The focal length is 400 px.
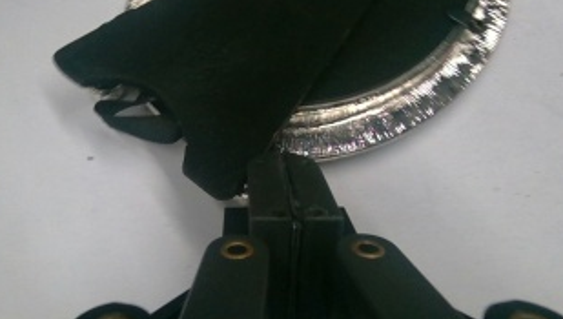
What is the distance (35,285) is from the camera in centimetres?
9.6

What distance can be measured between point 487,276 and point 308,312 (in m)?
0.07

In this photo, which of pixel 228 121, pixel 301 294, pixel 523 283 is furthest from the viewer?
pixel 523 283

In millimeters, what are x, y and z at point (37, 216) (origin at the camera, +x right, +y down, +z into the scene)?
(-68, 16, 104)

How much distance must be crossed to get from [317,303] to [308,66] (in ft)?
0.24

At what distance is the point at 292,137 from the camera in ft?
0.34

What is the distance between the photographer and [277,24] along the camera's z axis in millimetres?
128

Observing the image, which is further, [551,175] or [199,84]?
[551,175]

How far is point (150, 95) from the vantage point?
98mm

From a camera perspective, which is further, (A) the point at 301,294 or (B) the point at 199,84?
(B) the point at 199,84

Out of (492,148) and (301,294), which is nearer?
(301,294)

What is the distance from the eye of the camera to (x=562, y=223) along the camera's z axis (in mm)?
126

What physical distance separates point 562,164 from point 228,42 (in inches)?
4.48

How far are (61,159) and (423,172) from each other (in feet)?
0.36

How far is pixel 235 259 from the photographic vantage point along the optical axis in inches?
2.48

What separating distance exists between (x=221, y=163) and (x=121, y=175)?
4.0cm

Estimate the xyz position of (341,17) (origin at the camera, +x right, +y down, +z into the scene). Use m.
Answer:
(0.020, -0.047, 0.133)

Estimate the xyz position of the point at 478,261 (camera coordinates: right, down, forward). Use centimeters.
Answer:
(5.5, 2.9, 11.6)

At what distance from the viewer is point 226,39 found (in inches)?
4.82

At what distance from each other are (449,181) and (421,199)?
0.01m

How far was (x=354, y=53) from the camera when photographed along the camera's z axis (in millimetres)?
129

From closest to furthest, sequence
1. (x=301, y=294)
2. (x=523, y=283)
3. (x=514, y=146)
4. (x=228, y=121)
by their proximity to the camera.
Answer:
(x=301, y=294) → (x=228, y=121) → (x=523, y=283) → (x=514, y=146)

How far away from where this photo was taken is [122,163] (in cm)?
11.4
